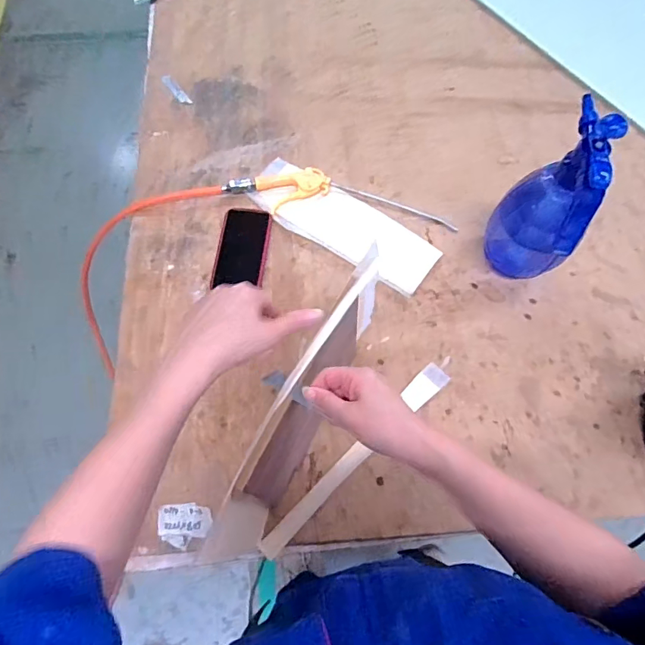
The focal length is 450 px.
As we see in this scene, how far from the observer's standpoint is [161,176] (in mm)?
839

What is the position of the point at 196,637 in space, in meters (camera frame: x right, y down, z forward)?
(-0.335, 0.835, 1.206)

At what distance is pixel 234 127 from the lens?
880 millimetres

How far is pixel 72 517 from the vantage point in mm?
291

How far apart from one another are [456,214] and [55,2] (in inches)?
86.84

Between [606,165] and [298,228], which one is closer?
[606,165]

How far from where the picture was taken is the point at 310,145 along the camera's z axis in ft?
2.864

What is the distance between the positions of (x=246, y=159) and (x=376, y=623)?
30.25 inches

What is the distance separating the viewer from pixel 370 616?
285 mm

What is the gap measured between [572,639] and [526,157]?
845mm

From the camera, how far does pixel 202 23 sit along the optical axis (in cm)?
97.5

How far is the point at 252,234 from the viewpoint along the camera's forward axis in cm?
78.2

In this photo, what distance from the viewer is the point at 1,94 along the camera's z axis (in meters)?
1.822

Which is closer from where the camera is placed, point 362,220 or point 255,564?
point 362,220

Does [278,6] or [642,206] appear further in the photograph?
[278,6]

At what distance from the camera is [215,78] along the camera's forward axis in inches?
36.33

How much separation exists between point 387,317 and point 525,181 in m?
0.276

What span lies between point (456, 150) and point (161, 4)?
0.734 metres

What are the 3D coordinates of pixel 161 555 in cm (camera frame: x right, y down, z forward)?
(-21.7, 31.4, 61.3)

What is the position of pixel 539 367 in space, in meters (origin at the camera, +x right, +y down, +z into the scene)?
(0.337, 0.070, 0.705)

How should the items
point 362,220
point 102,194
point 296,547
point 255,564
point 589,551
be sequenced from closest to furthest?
point 589,551, point 296,547, point 362,220, point 255,564, point 102,194

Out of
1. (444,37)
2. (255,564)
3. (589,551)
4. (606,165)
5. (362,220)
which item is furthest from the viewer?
(255,564)

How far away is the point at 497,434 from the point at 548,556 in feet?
1.092
